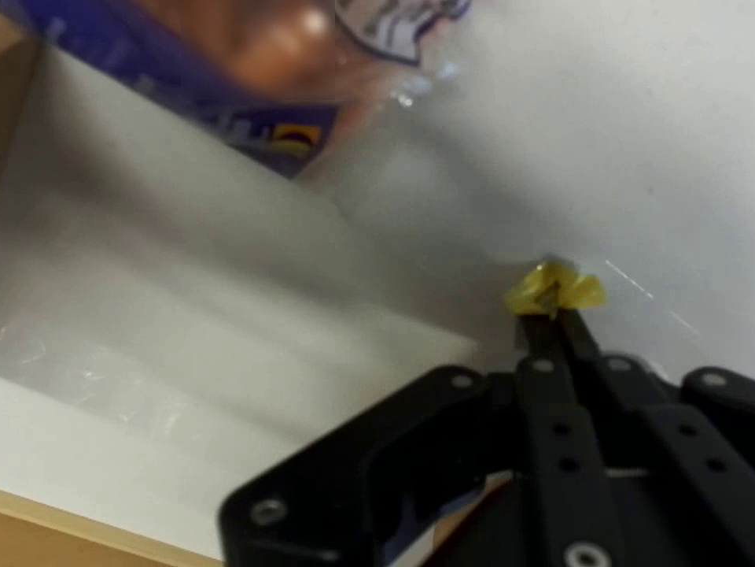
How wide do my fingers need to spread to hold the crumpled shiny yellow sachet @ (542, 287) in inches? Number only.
0.6
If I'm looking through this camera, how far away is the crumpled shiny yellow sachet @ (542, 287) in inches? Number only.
6.3
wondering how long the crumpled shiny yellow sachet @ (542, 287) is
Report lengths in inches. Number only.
1.0
